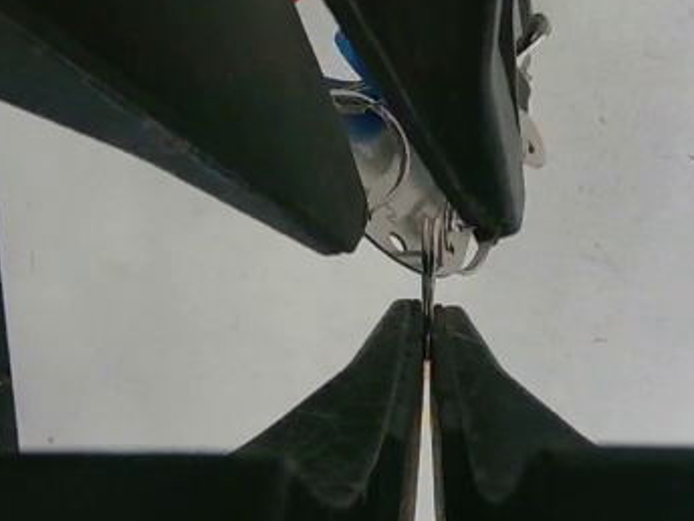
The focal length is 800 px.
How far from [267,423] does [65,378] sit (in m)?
0.114

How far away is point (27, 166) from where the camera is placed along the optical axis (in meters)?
0.379

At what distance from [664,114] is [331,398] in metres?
0.299

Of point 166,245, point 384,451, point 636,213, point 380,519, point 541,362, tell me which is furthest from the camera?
point 541,362

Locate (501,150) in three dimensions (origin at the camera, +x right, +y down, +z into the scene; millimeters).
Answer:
(17, -12, 87)

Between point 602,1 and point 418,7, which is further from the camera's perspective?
point 602,1

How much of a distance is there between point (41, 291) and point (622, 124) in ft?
0.984

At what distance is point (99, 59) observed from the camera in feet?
0.217

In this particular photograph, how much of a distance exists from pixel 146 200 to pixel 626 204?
9.05 inches

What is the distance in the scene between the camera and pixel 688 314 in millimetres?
415

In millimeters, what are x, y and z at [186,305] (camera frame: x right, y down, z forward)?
(-82, 23, 426)

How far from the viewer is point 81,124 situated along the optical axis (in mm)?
76

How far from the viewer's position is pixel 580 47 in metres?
0.326

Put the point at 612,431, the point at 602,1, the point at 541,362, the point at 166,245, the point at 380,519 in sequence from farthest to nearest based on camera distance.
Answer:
1. the point at 612,431
2. the point at 541,362
3. the point at 166,245
4. the point at 602,1
5. the point at 380,519

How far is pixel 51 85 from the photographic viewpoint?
0.069 metres

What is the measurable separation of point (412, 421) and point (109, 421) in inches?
16.64

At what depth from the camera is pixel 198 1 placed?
0.081 metres

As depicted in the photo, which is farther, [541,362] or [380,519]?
[541,362]

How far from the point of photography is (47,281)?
42.1cm

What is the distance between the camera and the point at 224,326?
43.4cm

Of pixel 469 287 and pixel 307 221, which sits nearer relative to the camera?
pixel 307 221

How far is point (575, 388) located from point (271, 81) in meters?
0.397

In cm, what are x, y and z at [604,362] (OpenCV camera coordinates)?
(14.6, 5.8, 43.9)
